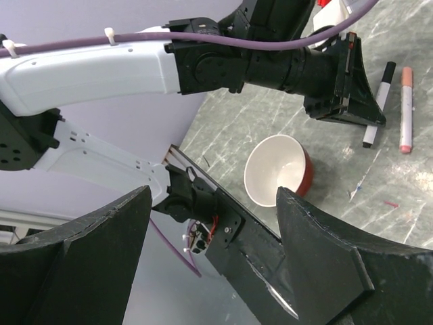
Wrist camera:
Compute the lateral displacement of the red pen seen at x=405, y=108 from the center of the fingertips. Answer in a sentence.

The sideways correction needed to align the end effector with the red pen seen at x=405, y=108 is 246 mm right.

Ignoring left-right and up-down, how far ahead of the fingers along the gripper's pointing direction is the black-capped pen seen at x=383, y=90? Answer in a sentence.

Depth-wise, along the approach, the black-capped pen seen at x=383, y=90 lies in front of the fingers by 226 mm.

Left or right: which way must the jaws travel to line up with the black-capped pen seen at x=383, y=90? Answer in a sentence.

To grasp the black-capped pen seen at x=383, y=90, the jaws have to slide right.

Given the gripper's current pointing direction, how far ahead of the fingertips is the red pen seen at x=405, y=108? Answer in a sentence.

In the pointing direction, the distance still to close between the jaws and the red pen seen at x=405, y=108 is 196 mm.

